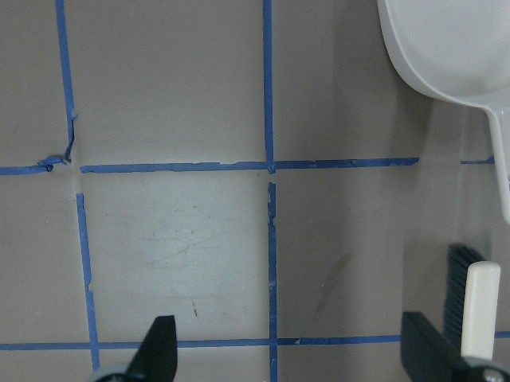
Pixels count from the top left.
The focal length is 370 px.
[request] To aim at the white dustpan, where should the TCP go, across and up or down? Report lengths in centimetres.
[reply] right by 21.2 cm, up by 19.9 cm
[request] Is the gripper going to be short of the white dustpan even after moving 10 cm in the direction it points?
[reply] yes
